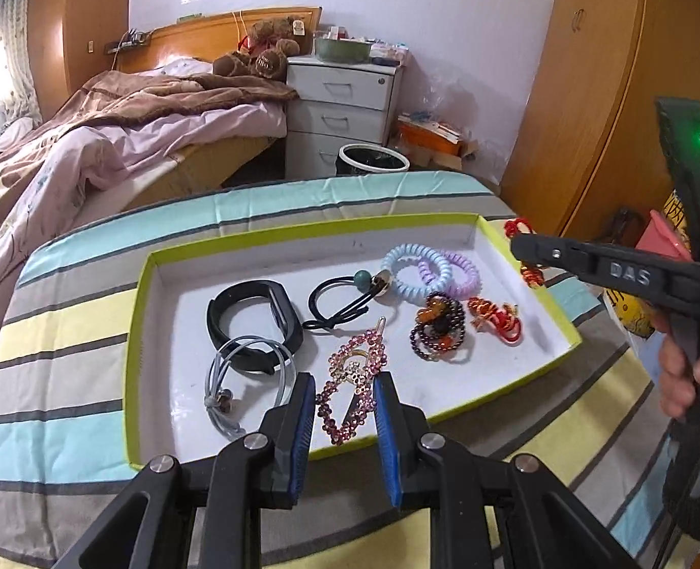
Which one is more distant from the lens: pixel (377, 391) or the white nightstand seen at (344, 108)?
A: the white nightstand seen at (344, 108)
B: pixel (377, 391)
A
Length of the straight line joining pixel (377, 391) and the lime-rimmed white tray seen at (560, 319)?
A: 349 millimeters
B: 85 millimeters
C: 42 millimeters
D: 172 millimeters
D
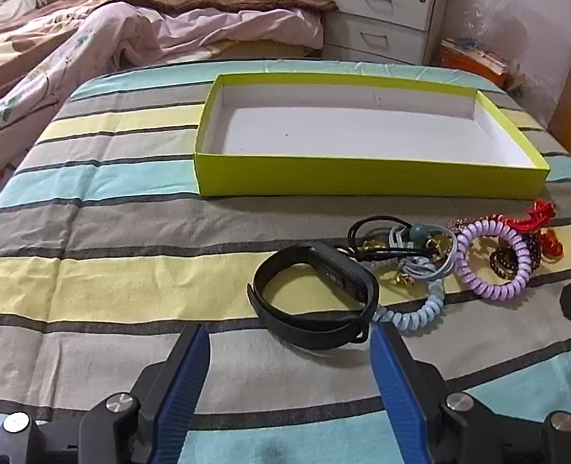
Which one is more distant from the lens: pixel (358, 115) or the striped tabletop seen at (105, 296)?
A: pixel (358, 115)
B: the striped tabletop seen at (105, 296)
A
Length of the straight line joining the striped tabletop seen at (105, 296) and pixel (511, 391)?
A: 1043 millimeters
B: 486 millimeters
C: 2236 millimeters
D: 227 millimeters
D
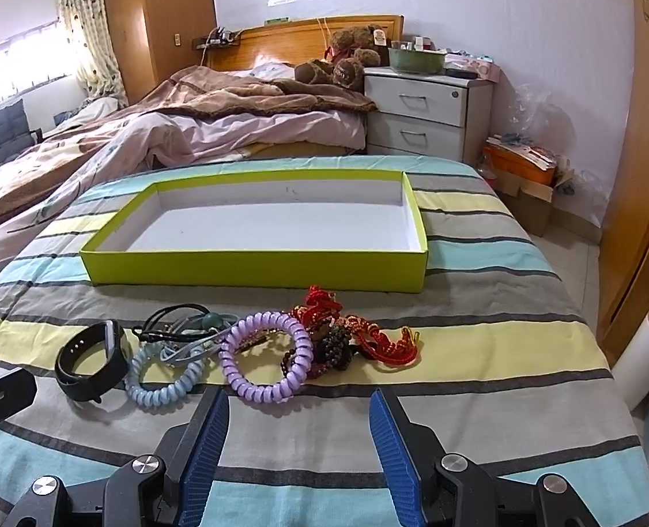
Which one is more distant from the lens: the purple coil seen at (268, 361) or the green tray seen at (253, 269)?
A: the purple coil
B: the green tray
B
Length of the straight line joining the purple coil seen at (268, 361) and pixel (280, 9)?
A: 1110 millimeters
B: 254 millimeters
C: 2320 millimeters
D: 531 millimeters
C
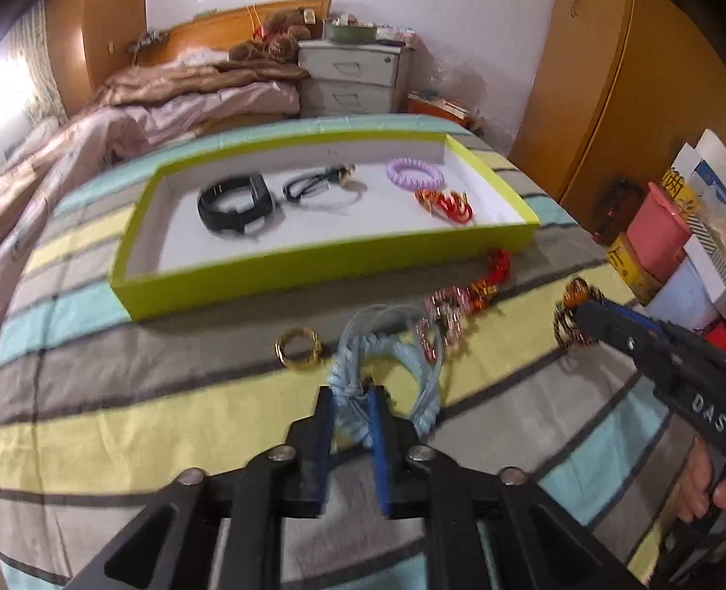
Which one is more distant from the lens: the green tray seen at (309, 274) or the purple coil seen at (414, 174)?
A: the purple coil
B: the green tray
A
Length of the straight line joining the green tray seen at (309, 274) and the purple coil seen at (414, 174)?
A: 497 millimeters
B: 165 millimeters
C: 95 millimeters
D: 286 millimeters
B
